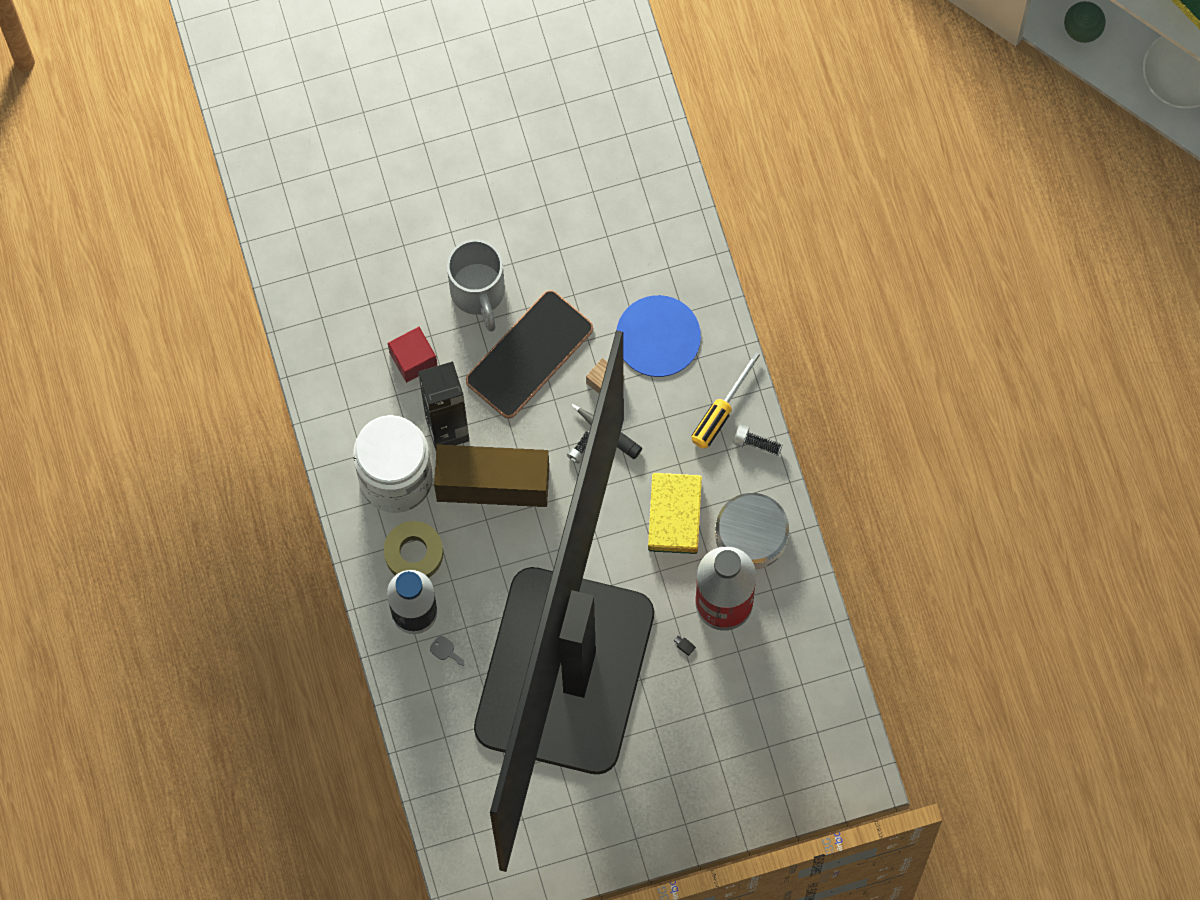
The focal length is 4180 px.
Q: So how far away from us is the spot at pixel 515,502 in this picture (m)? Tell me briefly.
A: It's about 4.86 meters away.
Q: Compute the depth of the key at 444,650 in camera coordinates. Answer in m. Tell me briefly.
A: Looks like 4.82 meters.
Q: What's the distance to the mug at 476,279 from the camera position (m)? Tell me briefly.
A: About 4.95 meters from the camera.
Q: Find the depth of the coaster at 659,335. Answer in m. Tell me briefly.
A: 4.93 meters.
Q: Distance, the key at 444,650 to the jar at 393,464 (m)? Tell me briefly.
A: Best guess: 0.23 meters.
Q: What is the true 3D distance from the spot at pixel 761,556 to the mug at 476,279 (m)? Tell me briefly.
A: They're about 0.48 meters apart.
